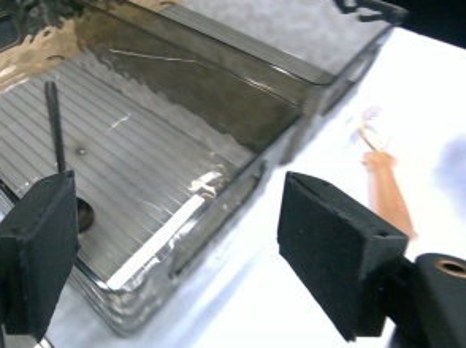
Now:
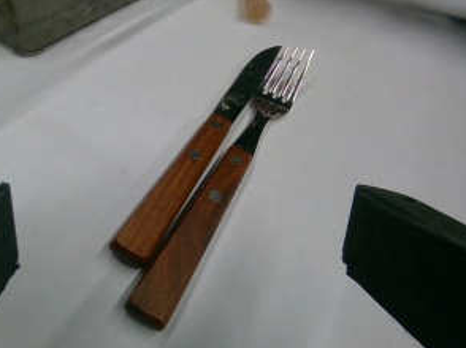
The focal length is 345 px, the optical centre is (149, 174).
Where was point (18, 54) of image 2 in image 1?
[118, 335]
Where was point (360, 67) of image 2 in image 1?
out of view
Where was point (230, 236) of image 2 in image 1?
out of view
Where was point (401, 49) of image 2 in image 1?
out of view
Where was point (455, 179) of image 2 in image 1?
out of view
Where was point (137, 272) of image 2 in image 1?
out of view
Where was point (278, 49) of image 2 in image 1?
hidden
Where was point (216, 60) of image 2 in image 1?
hidden
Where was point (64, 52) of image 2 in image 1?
[167, 326]
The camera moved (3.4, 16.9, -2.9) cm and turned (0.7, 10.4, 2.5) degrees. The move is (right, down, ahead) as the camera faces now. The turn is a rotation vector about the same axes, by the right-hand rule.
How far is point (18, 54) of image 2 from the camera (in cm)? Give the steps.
Match in image 1: (118, 335)
Lens distortion: small
Corrected for the turn = (118, 335) rotated by (-0.7, -10.4, -2.5) degrees = (60, 348)
Disparity in y = 348 − 54 = 294 px
Pixels from centre = 348 − 174 = 174 px
Depth = (focal length × move down − pixels from centre × move ahead) / disparity = (345 × 16.9 − 174 × (-2.9)) / 294 = (5830.5 − (-504.6)) / 294 = 6335.1 / 294 = 21.5 cm
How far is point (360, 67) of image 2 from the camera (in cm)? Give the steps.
Match in image 1: out of view, so can't triangulate
Estimated depth ≈ 26.4 cm
